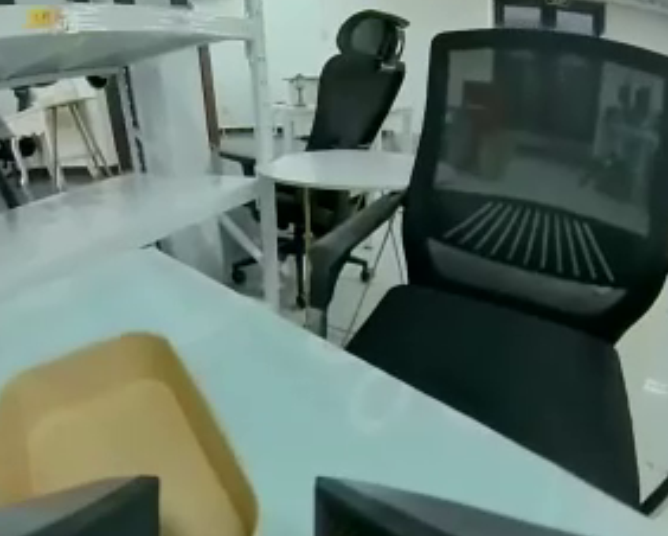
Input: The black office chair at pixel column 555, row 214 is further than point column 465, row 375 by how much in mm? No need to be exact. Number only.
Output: 94
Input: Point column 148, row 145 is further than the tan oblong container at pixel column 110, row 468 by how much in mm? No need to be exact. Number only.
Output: 1033
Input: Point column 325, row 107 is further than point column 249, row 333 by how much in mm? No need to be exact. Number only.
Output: 868
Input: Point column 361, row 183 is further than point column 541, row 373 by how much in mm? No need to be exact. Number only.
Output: 172
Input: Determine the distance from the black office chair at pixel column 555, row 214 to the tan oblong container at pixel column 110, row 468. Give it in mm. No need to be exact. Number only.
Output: 745
